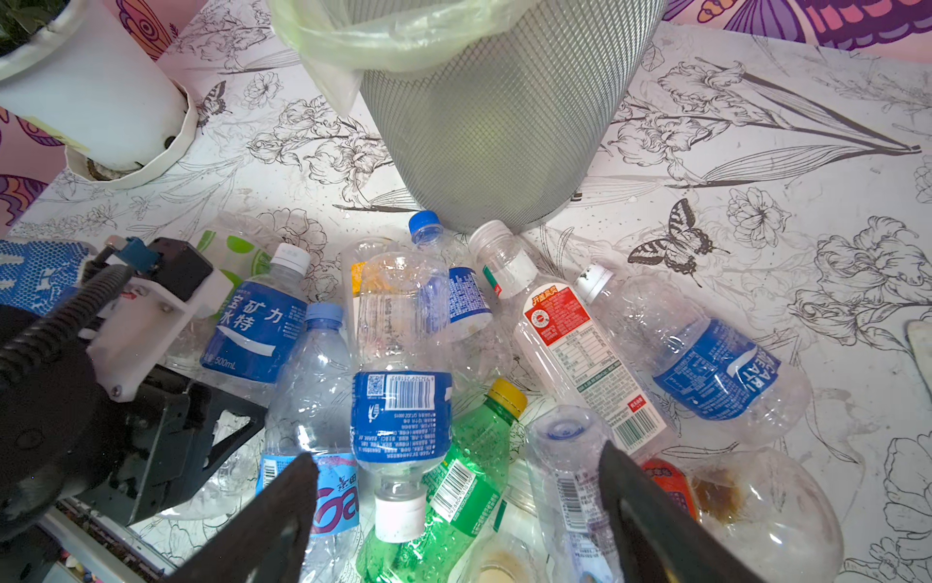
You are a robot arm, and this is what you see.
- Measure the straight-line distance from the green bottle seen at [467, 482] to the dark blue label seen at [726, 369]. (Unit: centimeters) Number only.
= 19.2
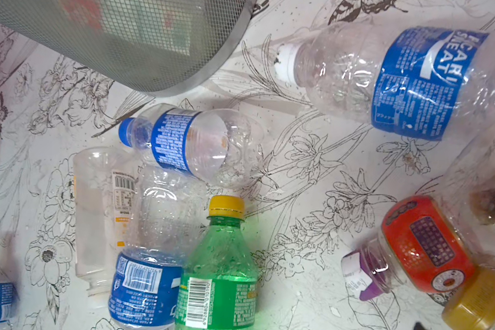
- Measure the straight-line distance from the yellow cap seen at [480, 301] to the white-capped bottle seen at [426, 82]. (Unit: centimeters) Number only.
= 11.8
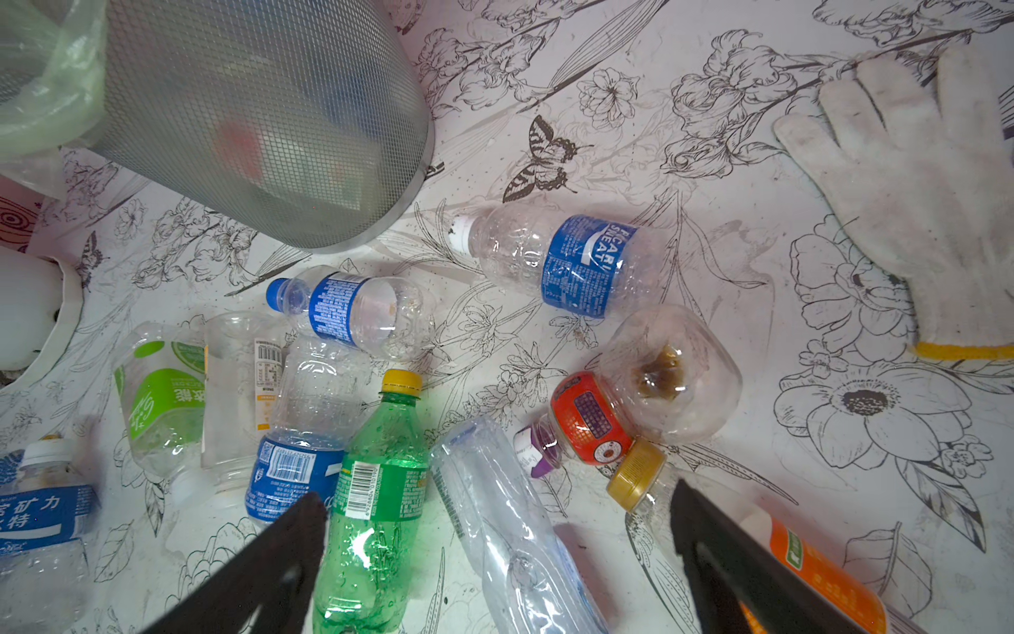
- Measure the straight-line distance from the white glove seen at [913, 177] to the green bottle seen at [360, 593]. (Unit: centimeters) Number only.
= 44.7
